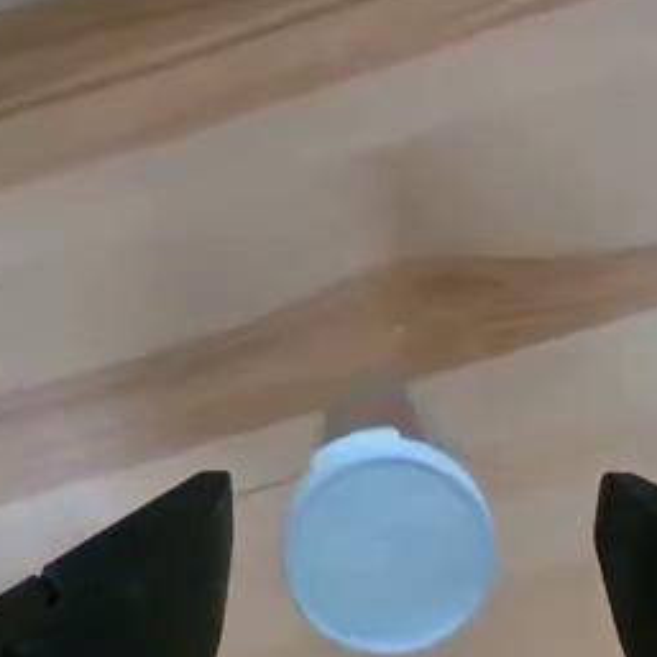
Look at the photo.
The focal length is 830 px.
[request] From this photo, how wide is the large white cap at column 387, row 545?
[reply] About 0.025m
